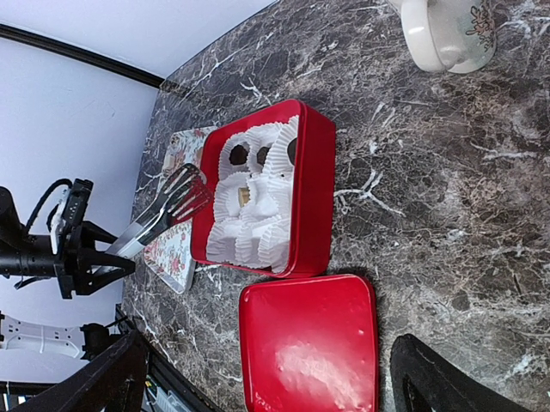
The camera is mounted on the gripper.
Input: How far do you reckon the spot at (471, 293) is from the spot at (39, 172)?
A: 91.9 cm
B: 173.7 cm
C: 48.7 cm
Output: A
Input: How do the spot at (39, 172) and the spot at (471, 293) compare, which is closer to the camera?
A: the spot at (471, 293)
B: the spot at (39, 172)
Output: A
Input: Please report how much more distance separates the camera from the spot at (17, 156) than from the spot at (137, 239).
A: 41.2 cm
B: 25.2 cm
Output: B
Input: Say which is nearer to the lens: the spot at (58, 164) or the spot at (247, 98).
A: the spot at (58, 164)
B: the spot at (247, 98)
Output: B
